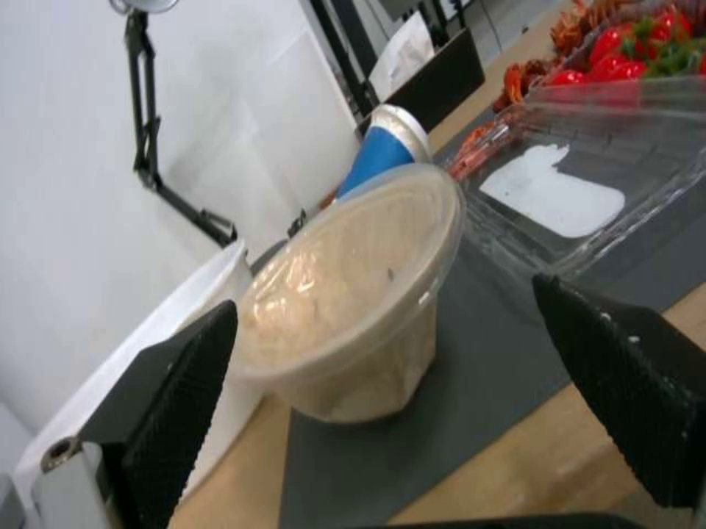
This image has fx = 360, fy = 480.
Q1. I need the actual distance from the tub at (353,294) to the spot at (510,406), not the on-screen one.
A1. 136 millimeters

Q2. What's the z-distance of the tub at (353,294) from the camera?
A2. 274 millimeters

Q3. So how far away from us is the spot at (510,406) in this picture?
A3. 162 millimeters

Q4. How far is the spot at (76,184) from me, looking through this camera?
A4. 710 millimeters

